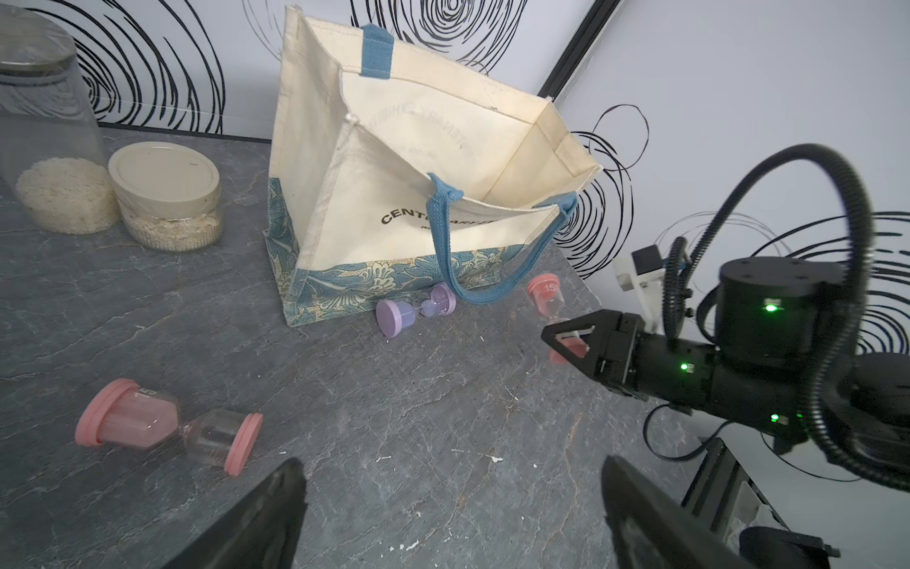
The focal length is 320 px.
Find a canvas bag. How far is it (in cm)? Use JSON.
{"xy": [390, 182], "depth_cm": 25.9}
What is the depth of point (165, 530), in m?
0.226
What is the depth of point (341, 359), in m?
0.351
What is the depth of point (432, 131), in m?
0.405
